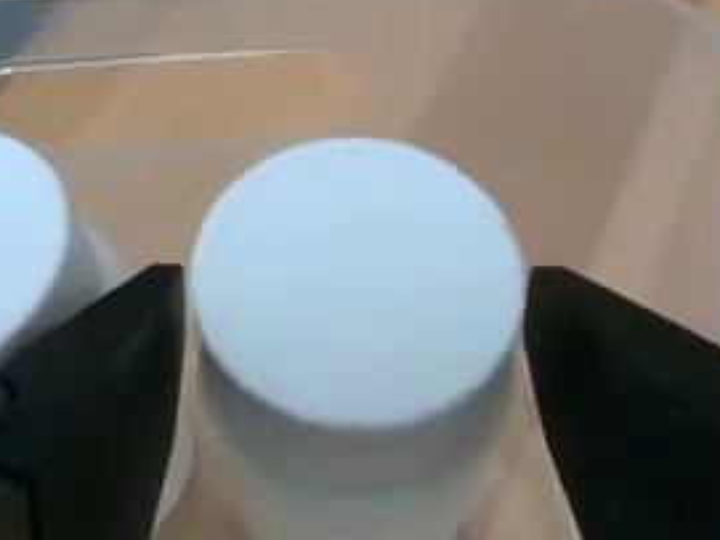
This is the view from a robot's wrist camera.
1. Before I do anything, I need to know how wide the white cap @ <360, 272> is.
Approximately 3.6 cm.
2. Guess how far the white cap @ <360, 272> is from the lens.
Approximately 9.4 cm.
